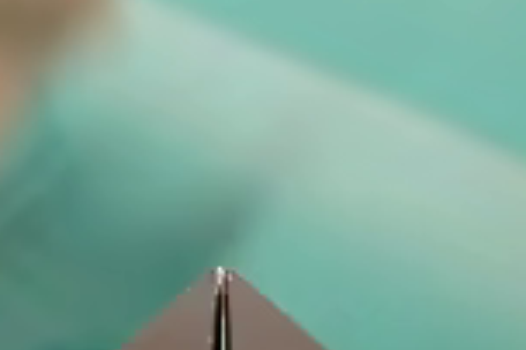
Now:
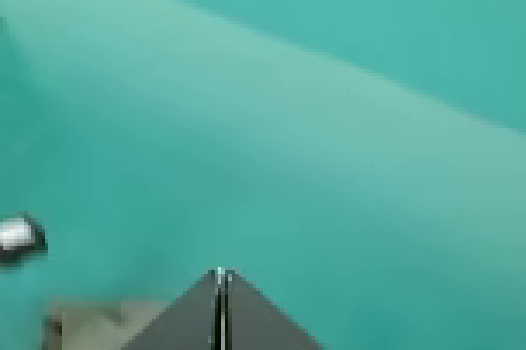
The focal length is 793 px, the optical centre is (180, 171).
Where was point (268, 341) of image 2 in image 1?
on the gripper
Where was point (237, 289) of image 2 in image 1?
on the gripper
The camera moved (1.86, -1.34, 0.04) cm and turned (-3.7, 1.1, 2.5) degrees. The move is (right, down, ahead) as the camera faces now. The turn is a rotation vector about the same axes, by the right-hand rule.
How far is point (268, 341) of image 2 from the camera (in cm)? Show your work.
Same point in image 1: it moves with the camera, so can't triangulate
Depth ≈ 12.9 cm
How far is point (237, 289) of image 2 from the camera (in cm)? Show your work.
Same point in image 1: it moves with the camera, so can't triangulate
Depth ≈ 15.7 cm
